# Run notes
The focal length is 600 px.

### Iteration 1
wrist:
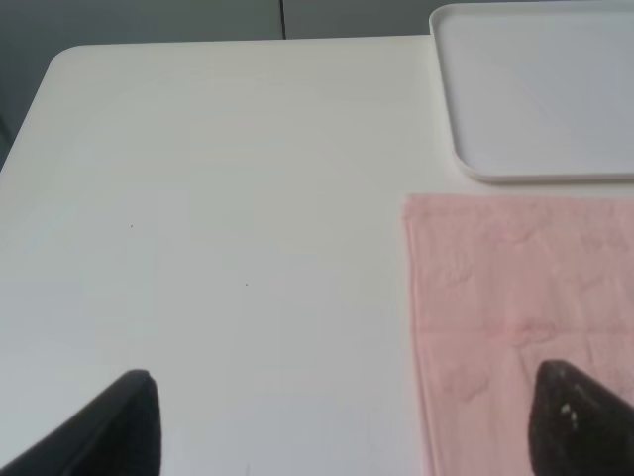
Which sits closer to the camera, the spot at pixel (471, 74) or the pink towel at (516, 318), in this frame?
the pink towel at (516, 318)
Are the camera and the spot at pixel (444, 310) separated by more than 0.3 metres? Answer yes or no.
yes
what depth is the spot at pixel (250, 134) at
0.549 metres

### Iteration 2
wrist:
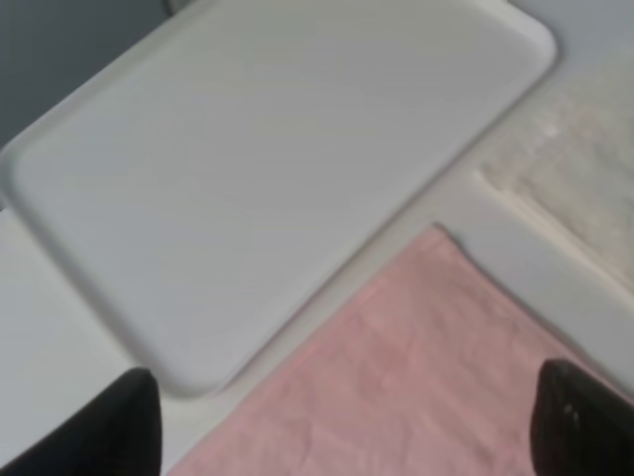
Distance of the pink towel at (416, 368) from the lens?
0.357 metres

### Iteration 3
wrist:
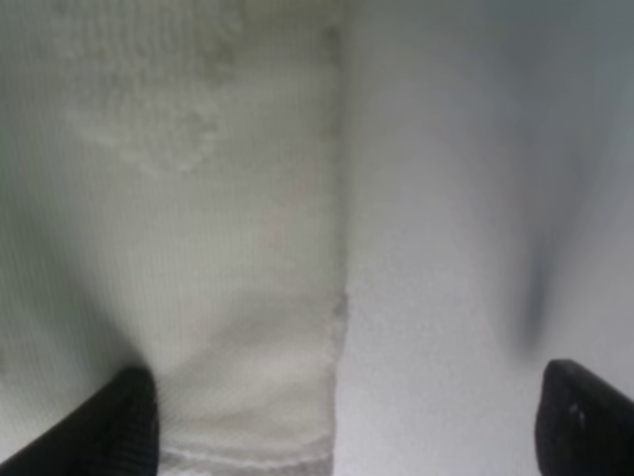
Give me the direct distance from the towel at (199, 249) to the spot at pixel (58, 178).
0.028 metres
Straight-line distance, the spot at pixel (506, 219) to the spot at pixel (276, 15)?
0.059 metres
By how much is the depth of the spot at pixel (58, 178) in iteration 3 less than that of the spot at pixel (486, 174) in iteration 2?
0.301 metres
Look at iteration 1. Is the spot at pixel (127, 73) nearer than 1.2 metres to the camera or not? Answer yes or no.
yes
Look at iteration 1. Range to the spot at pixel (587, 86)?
0.581 metres
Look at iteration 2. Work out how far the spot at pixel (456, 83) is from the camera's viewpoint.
0.445 metres
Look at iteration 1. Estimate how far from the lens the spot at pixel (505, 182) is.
0.505 metres
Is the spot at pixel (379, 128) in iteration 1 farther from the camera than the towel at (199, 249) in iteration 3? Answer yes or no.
yes
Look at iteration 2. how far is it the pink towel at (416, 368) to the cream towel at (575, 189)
0.160 metres
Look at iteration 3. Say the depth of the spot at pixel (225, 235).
0.115 metres
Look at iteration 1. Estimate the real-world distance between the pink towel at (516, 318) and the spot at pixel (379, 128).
0.225 metres
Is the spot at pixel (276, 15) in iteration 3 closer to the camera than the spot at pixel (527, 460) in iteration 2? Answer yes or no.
yes
